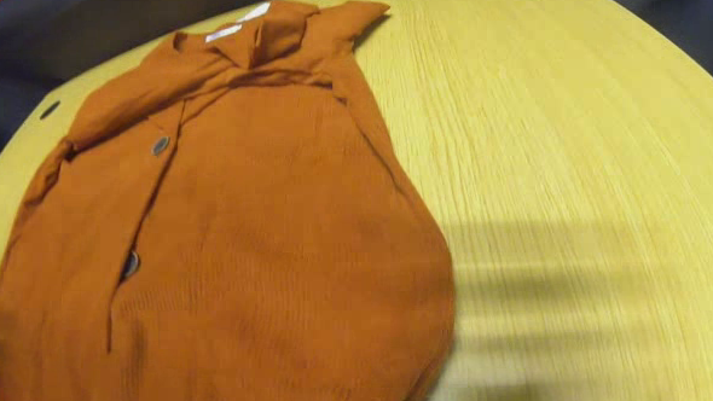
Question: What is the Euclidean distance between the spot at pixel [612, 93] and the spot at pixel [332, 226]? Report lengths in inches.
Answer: Around 10.3 inches, point to point.

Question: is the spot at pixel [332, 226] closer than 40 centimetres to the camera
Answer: Yes

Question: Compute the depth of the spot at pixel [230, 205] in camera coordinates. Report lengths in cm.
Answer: 25.0 centimetres or so.

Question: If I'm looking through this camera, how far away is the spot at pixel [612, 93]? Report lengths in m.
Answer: Roughly 0.265 metres.

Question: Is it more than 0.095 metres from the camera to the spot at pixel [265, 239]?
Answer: Yes

